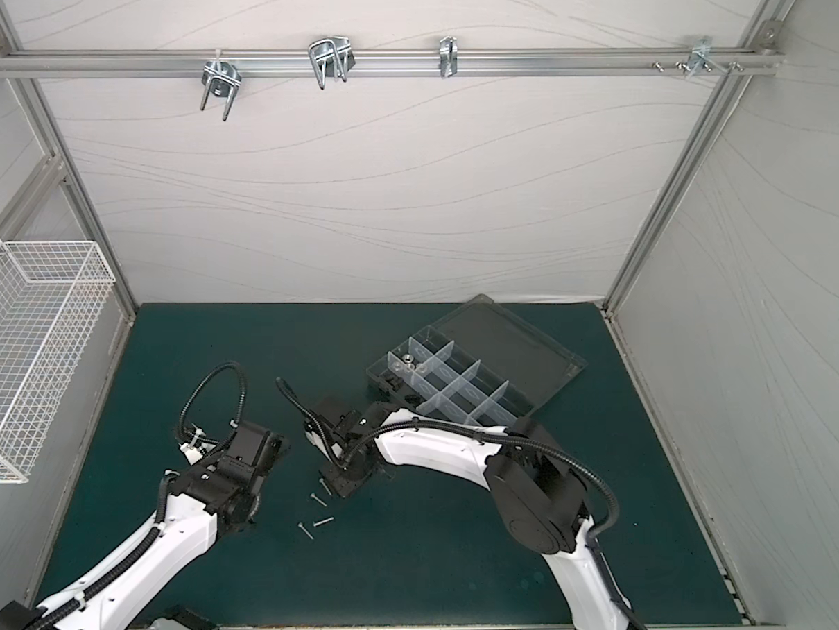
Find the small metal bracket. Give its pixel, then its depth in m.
(449, 65), 0.803 m
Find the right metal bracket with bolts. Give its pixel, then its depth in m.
(702, 57), 0.786 m
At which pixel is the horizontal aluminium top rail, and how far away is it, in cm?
(308, 62), 69.1 cm
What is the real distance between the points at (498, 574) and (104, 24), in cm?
109.1
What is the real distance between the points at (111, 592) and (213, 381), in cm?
32.2
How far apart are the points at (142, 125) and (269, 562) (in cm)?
81.0
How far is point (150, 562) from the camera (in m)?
0.491
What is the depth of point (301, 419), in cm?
77.4
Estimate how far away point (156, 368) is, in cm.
112.8
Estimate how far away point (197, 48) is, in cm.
82.1
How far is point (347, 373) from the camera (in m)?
1.063
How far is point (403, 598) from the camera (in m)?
0.814
